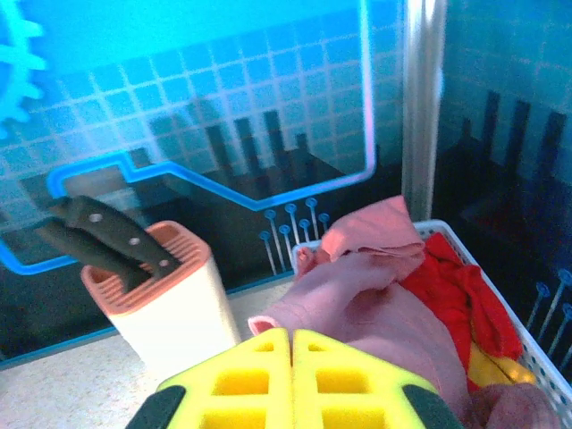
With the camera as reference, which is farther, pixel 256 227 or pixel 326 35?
pixel 256 227

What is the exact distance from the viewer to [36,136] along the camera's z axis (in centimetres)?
44.7

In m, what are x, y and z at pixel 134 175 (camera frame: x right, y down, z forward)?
(-0.221, -0.061, 0.504)

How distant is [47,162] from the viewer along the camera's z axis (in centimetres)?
46.6

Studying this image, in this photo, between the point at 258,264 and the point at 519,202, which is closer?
the point at 519,202

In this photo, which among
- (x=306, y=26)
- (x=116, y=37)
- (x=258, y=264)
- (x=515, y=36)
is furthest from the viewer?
(x=258, y=264)

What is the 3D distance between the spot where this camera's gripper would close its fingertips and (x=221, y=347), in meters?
0.409

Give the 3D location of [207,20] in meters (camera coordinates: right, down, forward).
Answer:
(-0.098, -0.243, 0.426)

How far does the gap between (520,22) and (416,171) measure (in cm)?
26.7

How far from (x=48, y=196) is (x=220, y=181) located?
0.240m

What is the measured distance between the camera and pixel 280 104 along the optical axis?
50.0cm

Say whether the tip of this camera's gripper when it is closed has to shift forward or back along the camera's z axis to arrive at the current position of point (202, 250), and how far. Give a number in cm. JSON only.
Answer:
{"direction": "forward", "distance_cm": 32.6}

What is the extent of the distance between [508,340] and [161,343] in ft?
1.284

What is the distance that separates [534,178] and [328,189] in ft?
0.962

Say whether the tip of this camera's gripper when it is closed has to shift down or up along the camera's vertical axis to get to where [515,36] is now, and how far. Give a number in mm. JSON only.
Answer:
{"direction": "up", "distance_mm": 224}

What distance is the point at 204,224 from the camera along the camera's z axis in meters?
0.574

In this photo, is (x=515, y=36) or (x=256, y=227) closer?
(x=515, y=36)

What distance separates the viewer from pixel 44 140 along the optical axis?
0.452 metres

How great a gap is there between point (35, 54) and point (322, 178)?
41.2cm

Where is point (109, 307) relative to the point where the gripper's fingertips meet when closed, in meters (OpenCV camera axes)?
(-0.189, 0.059, 0.274)

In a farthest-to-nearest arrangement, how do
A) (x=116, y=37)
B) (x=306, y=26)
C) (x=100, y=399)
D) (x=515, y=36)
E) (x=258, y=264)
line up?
(x=258, y=264) > (x=100, y=399) > (x=306, y=26) > (x=116, y=37) > (x=515, y=36)

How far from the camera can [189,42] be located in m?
0.434

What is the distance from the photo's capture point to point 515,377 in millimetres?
378

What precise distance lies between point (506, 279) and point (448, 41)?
32.9 cm

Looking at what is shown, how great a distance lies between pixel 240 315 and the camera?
23.04 inches

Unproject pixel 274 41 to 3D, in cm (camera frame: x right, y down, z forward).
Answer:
(-1.6, -23.1, 45.5)

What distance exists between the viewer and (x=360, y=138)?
0.556 m
